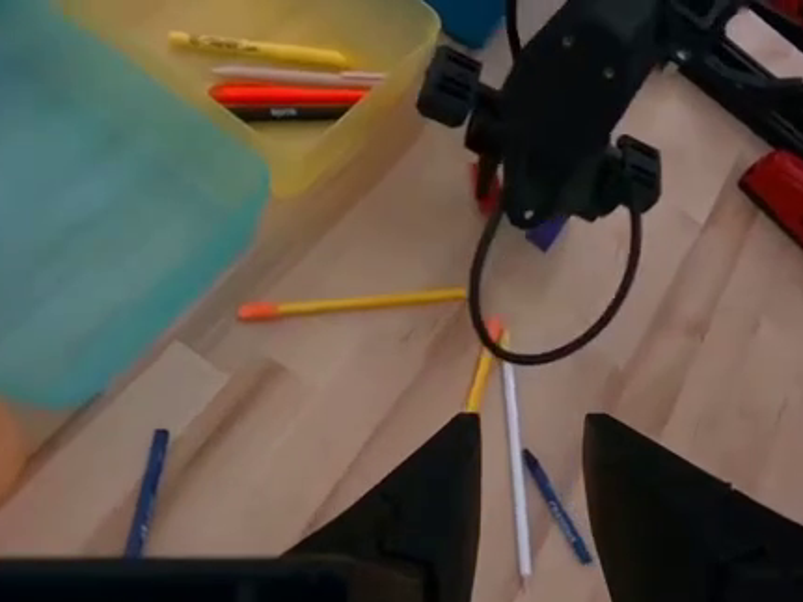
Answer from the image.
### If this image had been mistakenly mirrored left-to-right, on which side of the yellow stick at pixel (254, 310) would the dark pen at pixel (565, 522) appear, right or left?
left

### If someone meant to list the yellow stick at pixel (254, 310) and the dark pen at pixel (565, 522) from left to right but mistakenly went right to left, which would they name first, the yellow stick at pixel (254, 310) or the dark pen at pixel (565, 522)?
the dark pen

